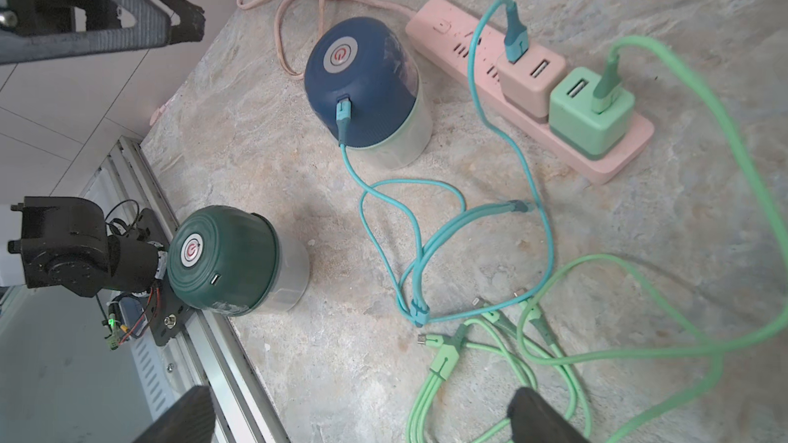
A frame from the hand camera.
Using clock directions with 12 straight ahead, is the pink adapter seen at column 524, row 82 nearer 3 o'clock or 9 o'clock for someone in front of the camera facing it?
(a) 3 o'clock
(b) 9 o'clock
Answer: b
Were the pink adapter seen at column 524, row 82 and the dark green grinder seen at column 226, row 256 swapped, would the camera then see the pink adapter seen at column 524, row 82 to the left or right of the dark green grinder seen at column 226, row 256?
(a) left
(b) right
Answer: a
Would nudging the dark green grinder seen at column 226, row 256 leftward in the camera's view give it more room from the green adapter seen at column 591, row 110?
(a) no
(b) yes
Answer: b
